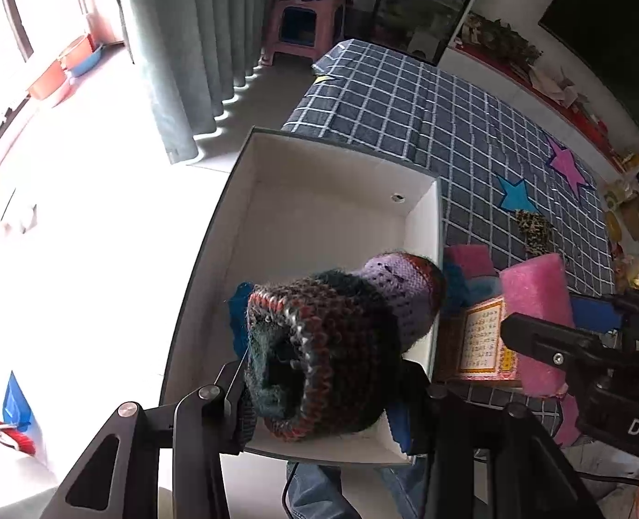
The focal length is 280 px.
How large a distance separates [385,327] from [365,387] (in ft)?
0.058

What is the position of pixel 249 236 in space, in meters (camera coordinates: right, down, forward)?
(-0.080, -0.027, 0.321)

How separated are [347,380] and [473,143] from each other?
536 mm

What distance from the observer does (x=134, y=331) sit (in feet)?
2.484

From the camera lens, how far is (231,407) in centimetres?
7.1

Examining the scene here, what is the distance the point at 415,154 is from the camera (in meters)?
0.409

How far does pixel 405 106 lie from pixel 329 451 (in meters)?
0.525

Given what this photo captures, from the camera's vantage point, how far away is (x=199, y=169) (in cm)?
96.8

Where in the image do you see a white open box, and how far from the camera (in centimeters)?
(329,192), 34.4 centimeters

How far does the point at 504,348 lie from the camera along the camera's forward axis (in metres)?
0.186

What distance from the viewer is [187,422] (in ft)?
0.194

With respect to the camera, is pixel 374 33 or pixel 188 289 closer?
pixel 188 289

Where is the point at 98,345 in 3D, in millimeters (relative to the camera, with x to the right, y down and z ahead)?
(-749, 283, 714)

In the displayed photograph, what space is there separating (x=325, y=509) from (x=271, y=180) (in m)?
0.520

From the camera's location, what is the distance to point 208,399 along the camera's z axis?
0.232 ft

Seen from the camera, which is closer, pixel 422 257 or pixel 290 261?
pixel 422 257

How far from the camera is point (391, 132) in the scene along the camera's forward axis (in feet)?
1.364

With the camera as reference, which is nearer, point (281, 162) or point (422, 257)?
point (422, 257)

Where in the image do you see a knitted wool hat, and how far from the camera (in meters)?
(329, 345), 0.061 meters
